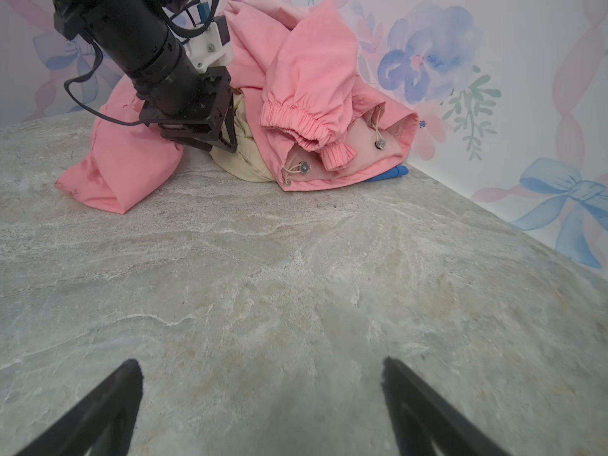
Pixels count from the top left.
the point at (419, 224) to the point at (71, 422) dist (inches):
16.7
the point at (382, 267) distance from viewpoint (inches):
13.3
nearer the camera, the point at (219, 280) or the point at (542, 62):
point at (219, 280)
measured distance the point at (219, 280) to the point at (382, 267) (inches):
7.9
line length the point at (542, 62) to the point at (464, 396) (inches):
16.7
